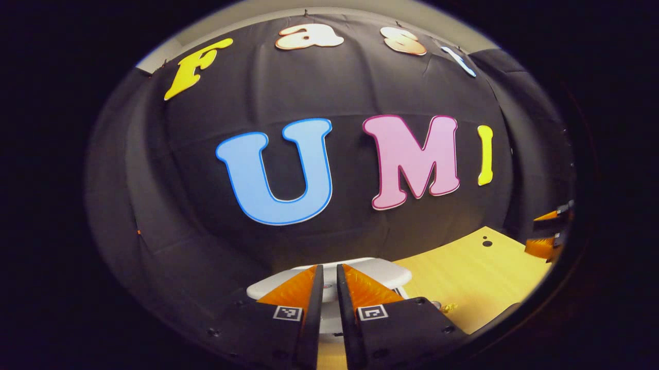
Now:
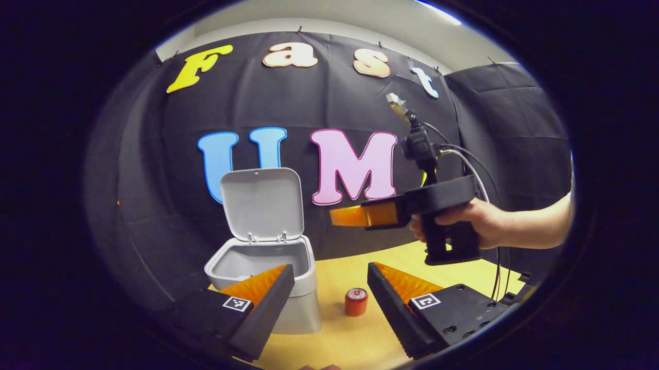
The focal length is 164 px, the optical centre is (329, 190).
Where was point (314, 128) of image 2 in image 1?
[364, 115]
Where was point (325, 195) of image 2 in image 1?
[387, 197]
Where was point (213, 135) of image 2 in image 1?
[234, 139]
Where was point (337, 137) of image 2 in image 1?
[396, 124]
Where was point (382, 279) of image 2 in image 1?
on the gripper
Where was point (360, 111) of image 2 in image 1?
[411, 92]
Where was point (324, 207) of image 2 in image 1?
[386, 211]
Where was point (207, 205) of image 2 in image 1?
[242, 221]
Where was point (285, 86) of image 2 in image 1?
[314, 69]
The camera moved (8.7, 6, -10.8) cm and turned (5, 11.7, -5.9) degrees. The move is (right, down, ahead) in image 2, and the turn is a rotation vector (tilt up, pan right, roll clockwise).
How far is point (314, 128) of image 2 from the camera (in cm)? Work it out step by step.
In image 1: (364, 115)
Lens distortion: too large to triangulate
Depth: about 54.9 cm
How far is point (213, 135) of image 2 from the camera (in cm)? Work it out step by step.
In image 1: (234, 139)
Lens distortion: too large to triangulate
Depth: about 45.8 cm
